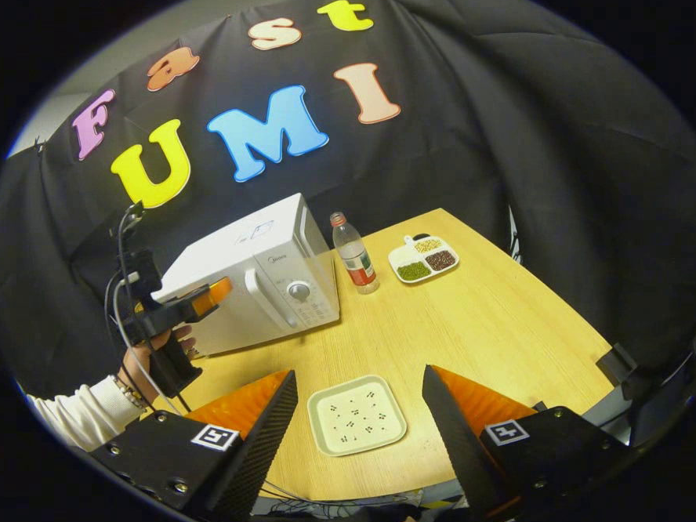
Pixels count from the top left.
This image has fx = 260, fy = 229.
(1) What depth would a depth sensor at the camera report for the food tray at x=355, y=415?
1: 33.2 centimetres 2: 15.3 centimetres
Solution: 1
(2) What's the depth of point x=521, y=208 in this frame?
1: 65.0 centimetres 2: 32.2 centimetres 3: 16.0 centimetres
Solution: 1
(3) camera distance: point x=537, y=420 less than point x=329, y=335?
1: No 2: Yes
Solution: 2
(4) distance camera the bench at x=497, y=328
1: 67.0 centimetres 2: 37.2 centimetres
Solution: 2
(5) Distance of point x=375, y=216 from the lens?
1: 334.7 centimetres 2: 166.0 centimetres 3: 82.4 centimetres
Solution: 3
